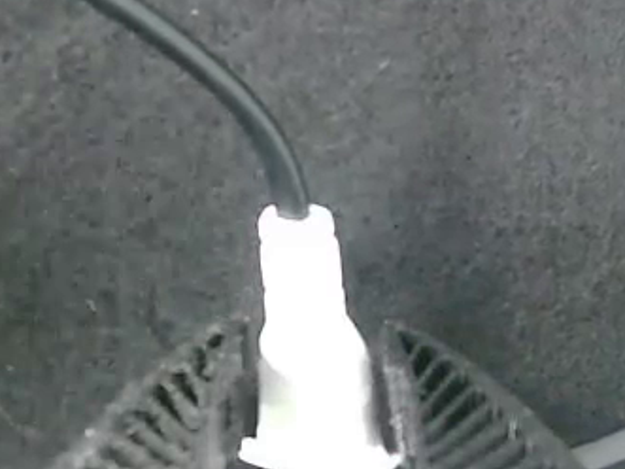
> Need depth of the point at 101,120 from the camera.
around 14.9 centimeters
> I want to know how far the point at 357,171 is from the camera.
around 14.2 centimeters
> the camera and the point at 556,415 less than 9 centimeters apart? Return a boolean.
false
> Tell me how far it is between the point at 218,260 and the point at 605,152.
around 6.6 centimeters
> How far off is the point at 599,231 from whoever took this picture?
around 13.6 centimeters
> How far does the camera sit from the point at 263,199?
around 14.5 centimeters
